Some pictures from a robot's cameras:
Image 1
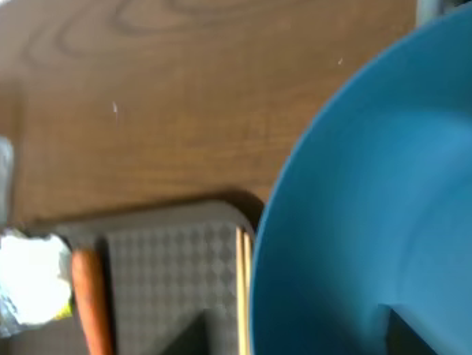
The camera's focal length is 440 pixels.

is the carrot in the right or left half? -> left
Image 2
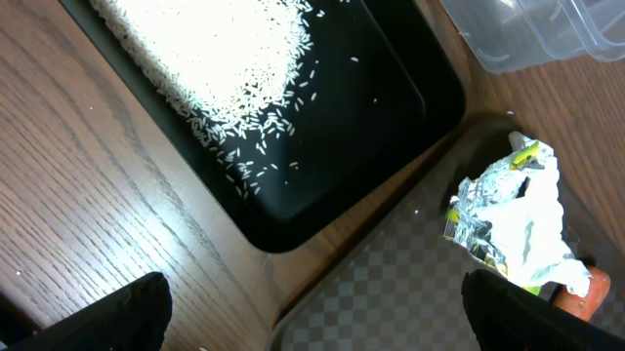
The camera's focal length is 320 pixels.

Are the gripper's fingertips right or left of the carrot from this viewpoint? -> left
